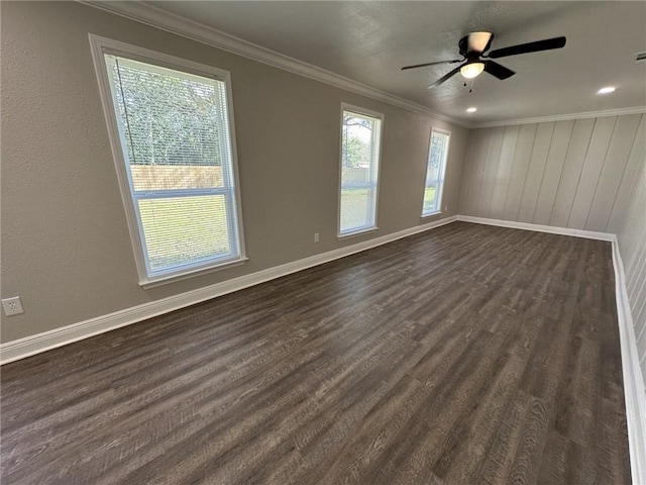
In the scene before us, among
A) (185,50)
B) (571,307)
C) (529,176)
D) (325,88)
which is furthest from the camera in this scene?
(529,176)

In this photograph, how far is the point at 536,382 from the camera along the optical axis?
1656 millimetres

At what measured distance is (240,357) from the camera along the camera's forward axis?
1872 mm

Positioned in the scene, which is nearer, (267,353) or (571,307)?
(267,353)

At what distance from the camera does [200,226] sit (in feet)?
8.17

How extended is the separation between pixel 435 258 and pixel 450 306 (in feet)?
5.08

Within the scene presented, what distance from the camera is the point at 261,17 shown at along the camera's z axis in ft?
6.49

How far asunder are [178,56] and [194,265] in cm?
184

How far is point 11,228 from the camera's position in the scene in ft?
5.49

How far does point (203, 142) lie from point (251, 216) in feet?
2.82

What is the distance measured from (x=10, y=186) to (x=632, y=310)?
4897 millimetres

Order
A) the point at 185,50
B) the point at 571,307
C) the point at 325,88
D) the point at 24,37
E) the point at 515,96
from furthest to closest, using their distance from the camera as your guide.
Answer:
the point at 515,96 > the point at 325,88 > the point at 571,307 > the point at 185,50 > the point at 24,37

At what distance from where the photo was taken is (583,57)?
8.25 ft

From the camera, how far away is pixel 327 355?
1894 mm

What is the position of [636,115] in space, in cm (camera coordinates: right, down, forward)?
(568, -229, 453)

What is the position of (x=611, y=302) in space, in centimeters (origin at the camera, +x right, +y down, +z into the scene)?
(306, 64, 265)

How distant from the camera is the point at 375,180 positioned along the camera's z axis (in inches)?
166

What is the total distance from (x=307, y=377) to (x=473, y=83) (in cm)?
402

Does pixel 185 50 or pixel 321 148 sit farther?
pixel 321 148

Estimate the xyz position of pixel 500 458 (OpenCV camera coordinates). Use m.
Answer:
(0.86, 1.05, 1.22)

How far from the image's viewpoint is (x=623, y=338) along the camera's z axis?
2031 millimetres

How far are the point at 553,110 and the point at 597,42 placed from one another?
323cm

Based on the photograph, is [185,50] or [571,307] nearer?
[185,50]
